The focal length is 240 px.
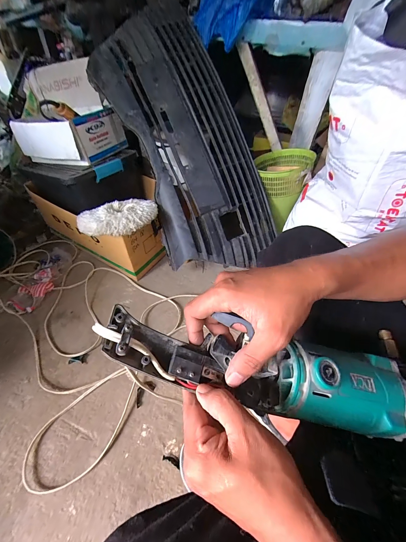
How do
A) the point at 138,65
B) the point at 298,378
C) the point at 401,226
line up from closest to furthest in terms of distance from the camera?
the point at 298,378
the point at 401,226
the point at 138,65

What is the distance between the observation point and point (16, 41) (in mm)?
1625

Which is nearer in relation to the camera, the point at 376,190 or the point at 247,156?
the point at 376,190

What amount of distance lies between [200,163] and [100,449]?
83.4cm

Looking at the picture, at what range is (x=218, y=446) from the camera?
7.26 inches

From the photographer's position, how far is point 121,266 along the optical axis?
0.876m

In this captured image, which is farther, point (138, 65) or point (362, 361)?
point (138, 65)

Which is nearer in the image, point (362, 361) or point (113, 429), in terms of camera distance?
point (362, 361)

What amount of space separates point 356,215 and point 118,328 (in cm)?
62.3

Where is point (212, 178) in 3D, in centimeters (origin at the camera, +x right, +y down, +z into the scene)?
(3.1, -30.4, 78.2)

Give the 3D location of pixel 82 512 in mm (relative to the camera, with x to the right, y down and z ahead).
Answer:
(-255, 510, 486)

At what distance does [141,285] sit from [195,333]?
0.663 meters

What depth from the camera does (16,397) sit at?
0.621 metres

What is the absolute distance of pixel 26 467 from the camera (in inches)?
20.78

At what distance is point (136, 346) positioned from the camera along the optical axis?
227 mm

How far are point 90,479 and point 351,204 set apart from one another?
0.897 metres

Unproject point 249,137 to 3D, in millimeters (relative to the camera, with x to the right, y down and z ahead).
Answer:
(240, -686, 1233)

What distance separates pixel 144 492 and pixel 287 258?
0.592m

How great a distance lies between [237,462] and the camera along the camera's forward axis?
0.172 metres

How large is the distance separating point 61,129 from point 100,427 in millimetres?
832

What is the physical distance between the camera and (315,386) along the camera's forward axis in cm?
23.2

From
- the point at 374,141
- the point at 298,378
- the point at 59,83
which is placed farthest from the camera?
the point at 59,83

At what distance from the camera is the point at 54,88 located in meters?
0.933
